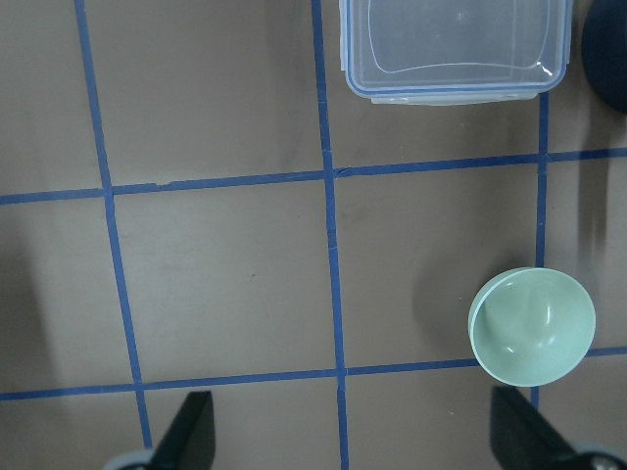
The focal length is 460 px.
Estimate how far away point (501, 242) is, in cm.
52.2
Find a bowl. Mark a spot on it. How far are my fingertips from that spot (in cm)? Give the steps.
Where the fingertips would meet: at (349, 399), depth ≈ 16.0 cm
Bowl: at (532, 318), depth ≈ 53.3 cm
Ahead = object depth - fingertip depth = 53.3 - 16.0 = 37.3 cm
Right of the fingertips ≈ 24.2 cm
Down from the fingertips ≈ 4.0 cm
Distance = √(ahead² + right² + down²) = √(37.3² + 24.2² + 4.0²) = 44.6 cm
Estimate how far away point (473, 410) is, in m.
0.566
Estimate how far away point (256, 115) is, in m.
0.491
